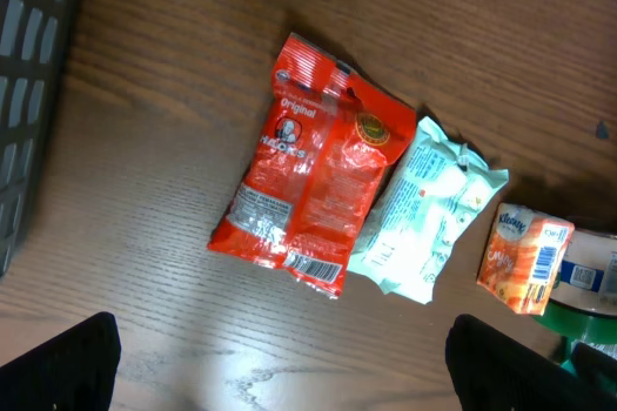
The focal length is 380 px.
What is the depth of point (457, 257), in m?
0.327
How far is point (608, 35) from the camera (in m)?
0.294
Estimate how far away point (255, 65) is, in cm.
27.9
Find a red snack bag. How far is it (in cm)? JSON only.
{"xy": [339, 130], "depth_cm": 26.0}
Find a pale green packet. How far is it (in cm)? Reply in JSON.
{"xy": [443, 188], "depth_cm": 28.4}
